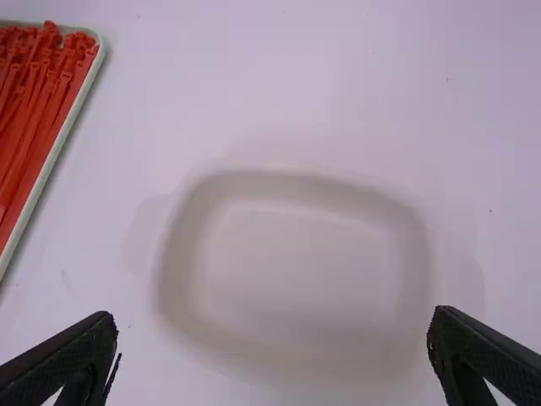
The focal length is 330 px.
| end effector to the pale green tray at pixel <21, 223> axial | 18 cm |
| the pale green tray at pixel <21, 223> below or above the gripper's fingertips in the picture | above |
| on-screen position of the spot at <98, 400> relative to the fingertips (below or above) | below |
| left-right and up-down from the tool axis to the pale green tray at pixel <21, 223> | 22 cm to the left, 7 cm down |
